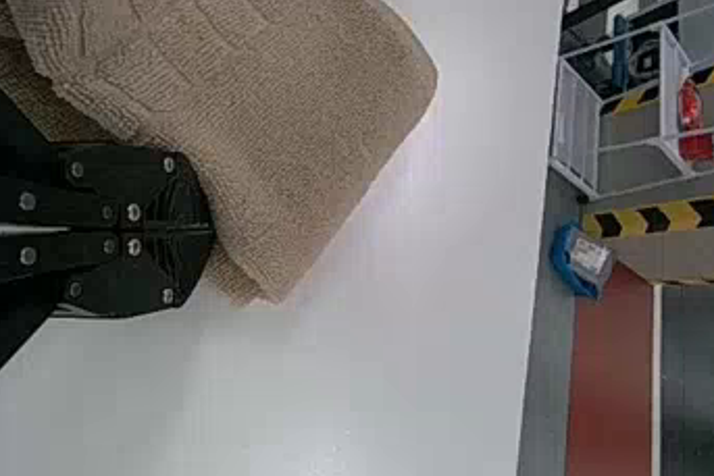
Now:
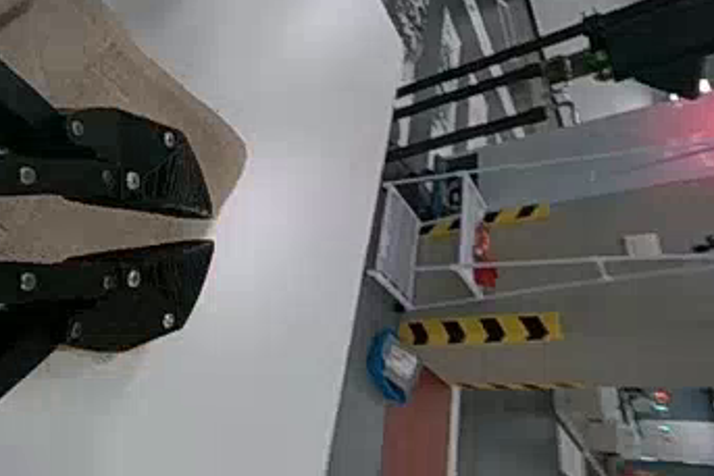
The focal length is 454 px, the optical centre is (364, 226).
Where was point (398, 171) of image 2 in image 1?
[568, 44]
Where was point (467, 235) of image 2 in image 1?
[668, 100]
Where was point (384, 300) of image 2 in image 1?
[563, 193]
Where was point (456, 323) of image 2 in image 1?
[657, 209]
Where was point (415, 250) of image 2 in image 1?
[596, 132]
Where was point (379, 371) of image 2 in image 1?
[565, 266]
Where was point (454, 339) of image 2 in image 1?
[655, 228]
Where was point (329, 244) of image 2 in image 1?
[510, 61]
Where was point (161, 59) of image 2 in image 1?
out of view
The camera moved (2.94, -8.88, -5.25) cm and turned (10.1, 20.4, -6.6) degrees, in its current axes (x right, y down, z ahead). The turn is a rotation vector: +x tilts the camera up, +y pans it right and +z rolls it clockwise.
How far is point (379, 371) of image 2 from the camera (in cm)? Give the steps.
In image 1: (565, 266)
Lens distortion: small
With the camera's turn undone = (565, 266) rotated by (-10.1, -20.4, 6.6) degrees = (385, 355)
Shift in y = 355 − 371 = -16 px
Pixels from centre = 355 − 226 = 129 px
Depth = (focal length × move down − pixels from centre × move ahead) ÷ shift = (454 × (-8.88) − 129 × (-5.25)) ÷ (-16) = (-4031.52 − (-677.25)) ÷ (-16) = -3354.27 ÷ (-16) = 209.6 cm
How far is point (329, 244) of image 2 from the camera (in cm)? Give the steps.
In image 1: (510, 61)
Lens distortion: small
With the camera's turn undone = (510, 61) rotated by (-10.1, -20.4, 6.6) degrees = (353, 161)
Shift in y = 161 − 244 = -83 px
Pixels from centre = 161 − 226 = -65 px
Depth = (focal length × move down − pixels from centre × move ahead) ÷ shift = (454 × (-8.88) − (-65) × (-5.25)) ÷ (-83) = (-4031.52 − 341.25) ÷ (-83) = -4372.77 ÷ (-83) = 52.7 cm
